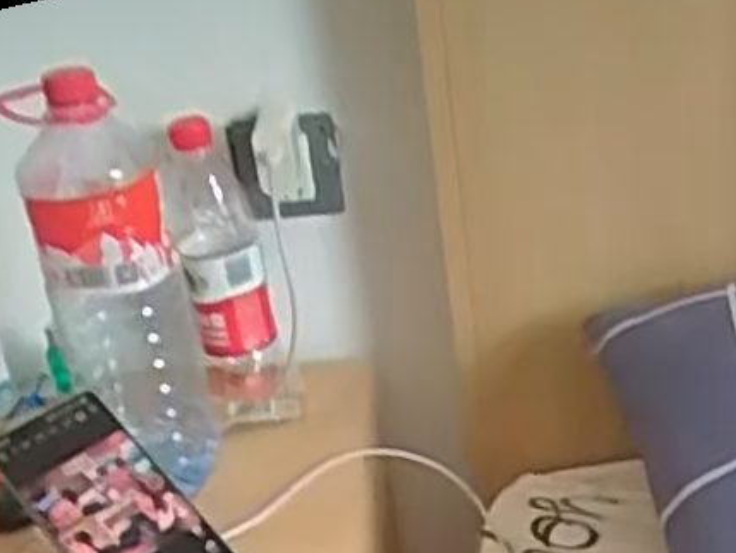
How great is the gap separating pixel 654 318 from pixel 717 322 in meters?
0.046

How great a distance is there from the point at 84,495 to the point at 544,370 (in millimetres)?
472

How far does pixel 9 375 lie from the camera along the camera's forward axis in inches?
41.20

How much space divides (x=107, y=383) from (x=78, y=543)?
0.793 feet

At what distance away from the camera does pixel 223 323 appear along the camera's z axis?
3.345 ft

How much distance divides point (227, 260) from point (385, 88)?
21.5cm

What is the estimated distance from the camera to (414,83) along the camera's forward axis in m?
1.023

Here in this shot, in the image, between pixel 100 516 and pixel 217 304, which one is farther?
pixel 217 304

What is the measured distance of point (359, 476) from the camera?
0.890 m

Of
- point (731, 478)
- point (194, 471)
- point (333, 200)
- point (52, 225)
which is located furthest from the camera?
point (333, 200)

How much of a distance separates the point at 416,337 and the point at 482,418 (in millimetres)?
102

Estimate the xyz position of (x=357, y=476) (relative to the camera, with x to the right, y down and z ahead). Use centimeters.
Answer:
(-0.8, 15.2, 88.8)

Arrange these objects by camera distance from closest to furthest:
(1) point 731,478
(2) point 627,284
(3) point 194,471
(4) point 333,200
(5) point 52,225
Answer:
(1) point 731,478, (5) point 52,225, (3) point 194,471, (4) point 333,200, (2) point 627,284

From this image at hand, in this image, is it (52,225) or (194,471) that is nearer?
(52,225)

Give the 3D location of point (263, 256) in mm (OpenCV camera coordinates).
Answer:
(-91, -17, 1031)

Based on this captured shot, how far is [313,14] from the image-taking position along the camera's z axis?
106.8 cm

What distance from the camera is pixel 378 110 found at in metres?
1.082

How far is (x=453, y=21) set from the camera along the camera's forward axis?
36.17 inches

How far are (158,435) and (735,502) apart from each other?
45.2 centimetres

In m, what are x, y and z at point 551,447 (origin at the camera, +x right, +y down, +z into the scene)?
(0.178, 0.166, 1.118)

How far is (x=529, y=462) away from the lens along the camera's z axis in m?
1.144

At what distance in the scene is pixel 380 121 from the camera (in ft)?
3.554

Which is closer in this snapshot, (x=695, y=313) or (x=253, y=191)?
(x=695, y=313)
